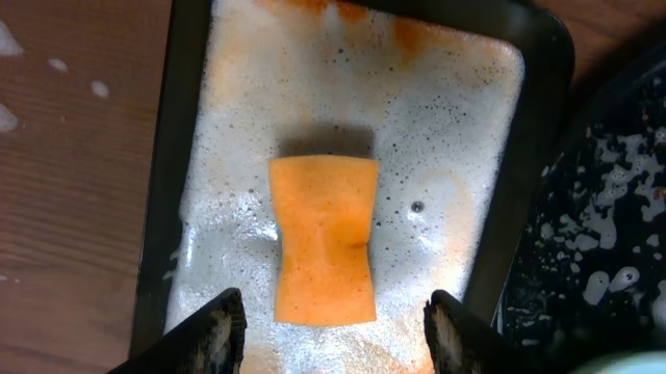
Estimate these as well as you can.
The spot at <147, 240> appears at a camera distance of 18.2 cm.
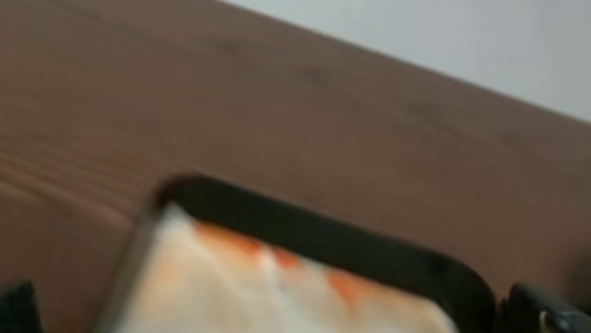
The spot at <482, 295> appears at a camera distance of 31.5 cm.
